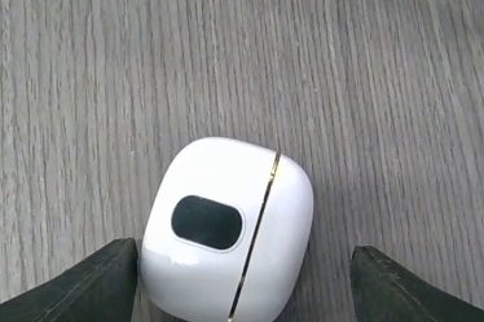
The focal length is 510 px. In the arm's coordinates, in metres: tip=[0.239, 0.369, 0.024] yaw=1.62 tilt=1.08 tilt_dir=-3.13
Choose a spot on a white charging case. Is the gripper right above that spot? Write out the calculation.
White charging case: pixel (229, 223)
Going straight down, the gripper lands at: (241, 258)
Offset right in the picture ≈ -0.004 m
Offset up in the picture ≈ 0.007 m
Picture right, in the arm's axes = (cos(yaw), sin(yaw)) = (cos(1.62), sin(1.62)) = (-0.049, 0.999)
Picture up, in the arm's axes = (-sin(yaw), cos(yaw)) = (-0.999, -0.049)
Move = offset right * picture right + offset up * picture up = -0.004 * (-0.049, 0.999) + 0.007 * (-0.999, -0.049) = (-0.007, -0.004) m
Target = tip + move = (0.239, 0.369) + (-0.007, -0.004) = (0.232, 0.365) m
Length of the move = sqrt((-0.007)^2 + (-0.004)^2) = 0.008 m
Lined up (within 0.02 m)? 0.008 < 0.02, so yes
